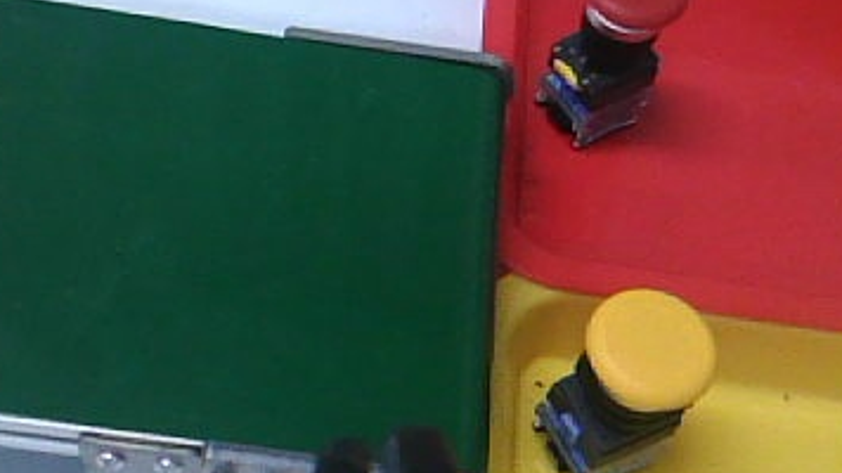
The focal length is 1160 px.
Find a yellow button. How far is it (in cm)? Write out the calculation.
Pixel: (651, 353)
Edge pixels: (587, 350), (715, 350)
Span in pixels = 715 - 587 = 128 px
Real span ~ 3.6 cm
Depth = focal length * real span / span in pixels = 1160 * 3.6 / 128 = 32.6 cm
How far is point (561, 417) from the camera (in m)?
0.371
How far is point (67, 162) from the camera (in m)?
0.357
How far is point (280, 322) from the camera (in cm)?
33.5
